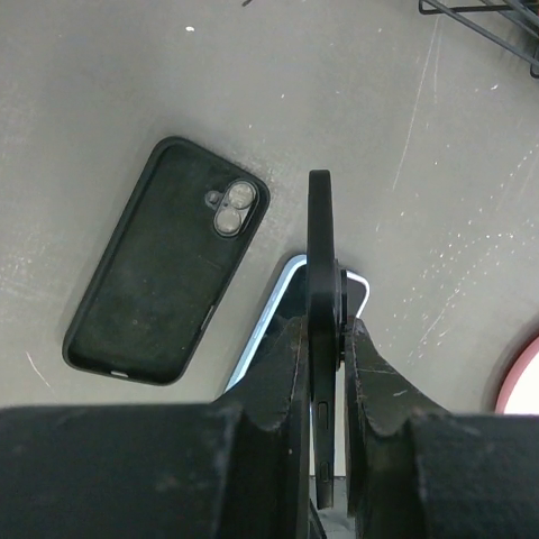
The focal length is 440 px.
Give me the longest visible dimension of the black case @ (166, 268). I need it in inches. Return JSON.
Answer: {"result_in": 6}
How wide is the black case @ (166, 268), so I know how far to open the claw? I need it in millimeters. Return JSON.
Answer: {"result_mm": 78}
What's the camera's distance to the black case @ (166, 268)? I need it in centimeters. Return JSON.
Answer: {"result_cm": 27}
